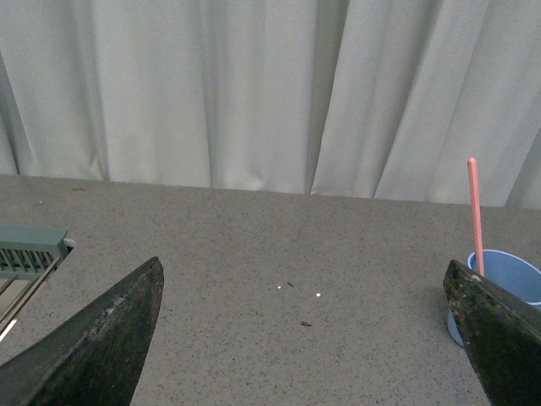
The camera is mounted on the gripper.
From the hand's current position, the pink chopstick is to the right.
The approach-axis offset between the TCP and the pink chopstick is 21.3 cm.
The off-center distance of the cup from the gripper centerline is 27.1 cm to the right.
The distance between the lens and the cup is 38.1 cm.
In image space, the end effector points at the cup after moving down.
